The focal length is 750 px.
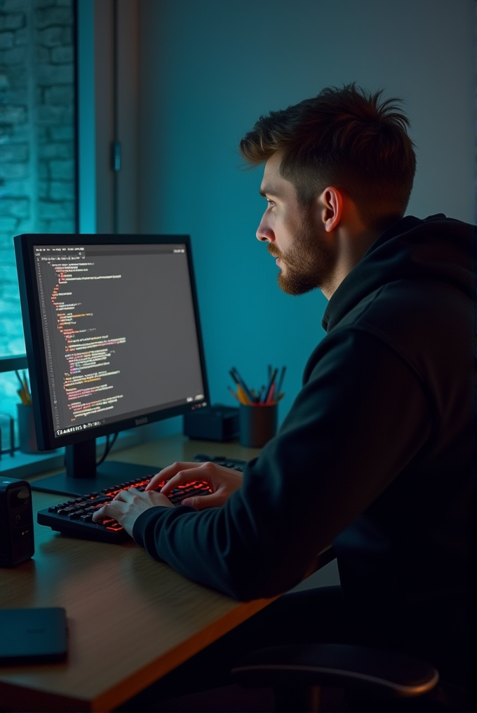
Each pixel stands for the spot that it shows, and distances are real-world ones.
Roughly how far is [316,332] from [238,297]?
0.26 metres

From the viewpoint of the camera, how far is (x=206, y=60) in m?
2.15

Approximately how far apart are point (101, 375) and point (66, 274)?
0.72 feet

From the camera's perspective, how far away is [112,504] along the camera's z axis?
1262mm

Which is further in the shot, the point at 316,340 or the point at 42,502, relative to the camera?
the point at 316,340

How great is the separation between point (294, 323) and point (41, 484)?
891 mm

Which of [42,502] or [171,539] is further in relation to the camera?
[42,502]

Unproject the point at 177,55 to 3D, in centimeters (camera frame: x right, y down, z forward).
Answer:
(-18, -87, 219)

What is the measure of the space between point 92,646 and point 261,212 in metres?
1.48

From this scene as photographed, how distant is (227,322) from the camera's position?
2.23m

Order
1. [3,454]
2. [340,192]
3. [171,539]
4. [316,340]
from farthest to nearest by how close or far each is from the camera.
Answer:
1. [316,340]
2. [3,454]
3. [340,192]
4. [171,539]

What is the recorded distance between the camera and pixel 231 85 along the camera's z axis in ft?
7.00

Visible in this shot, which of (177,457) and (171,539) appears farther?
(177,457)

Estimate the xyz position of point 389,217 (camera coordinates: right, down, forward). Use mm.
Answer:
(266, -245, 1326)

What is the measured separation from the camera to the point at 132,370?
1.64 meters

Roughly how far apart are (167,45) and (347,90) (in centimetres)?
96

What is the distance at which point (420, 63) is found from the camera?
6.29 ft

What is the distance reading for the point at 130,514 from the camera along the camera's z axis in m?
1.23

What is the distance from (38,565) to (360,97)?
101 centimetres

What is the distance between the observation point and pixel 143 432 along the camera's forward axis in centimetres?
228

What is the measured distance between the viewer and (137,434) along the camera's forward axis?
7.05 ft

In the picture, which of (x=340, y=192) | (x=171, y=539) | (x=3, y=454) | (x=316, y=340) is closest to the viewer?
(x=171, y=539)

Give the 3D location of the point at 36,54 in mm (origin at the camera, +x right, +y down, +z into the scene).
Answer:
(-531, -793, 1979)
